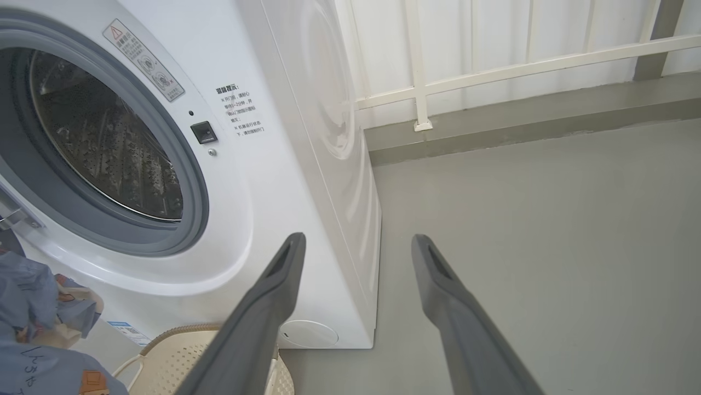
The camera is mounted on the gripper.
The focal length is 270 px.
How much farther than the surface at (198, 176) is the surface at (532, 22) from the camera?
approx. 0.510 m
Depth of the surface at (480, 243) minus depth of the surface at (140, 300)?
approx. 0.148 m
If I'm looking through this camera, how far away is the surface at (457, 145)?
approx. 0.978 m
